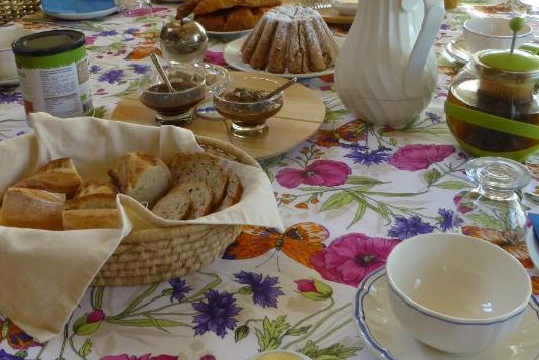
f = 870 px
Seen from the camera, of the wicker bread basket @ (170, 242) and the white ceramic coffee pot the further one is the white ceramic coffee pot.
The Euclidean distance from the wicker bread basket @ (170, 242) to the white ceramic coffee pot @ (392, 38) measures 51.0cm.
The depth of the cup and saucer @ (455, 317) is 80.5cm.
